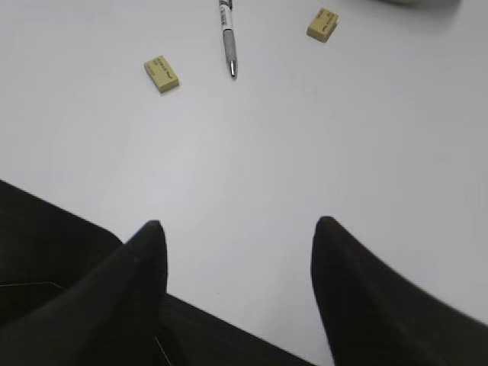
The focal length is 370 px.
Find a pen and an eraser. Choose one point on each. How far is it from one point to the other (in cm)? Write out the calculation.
Pen: at (226, 15), depth ~ 39.5 cm
Eraser: at (165, 79), depth ~ 36.0 cm
Offset across the image ~ 9.4 cm
Depth offset = 39.5 - 36.0 = 3.5 cm
Total distance = sqrt(offset across the image**2 + depth offset**2) = sqrt(9.4**2 + 3.5**2) = 10.0 cm
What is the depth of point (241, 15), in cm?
40.8
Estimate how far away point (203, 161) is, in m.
0.343
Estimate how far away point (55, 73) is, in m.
0.367
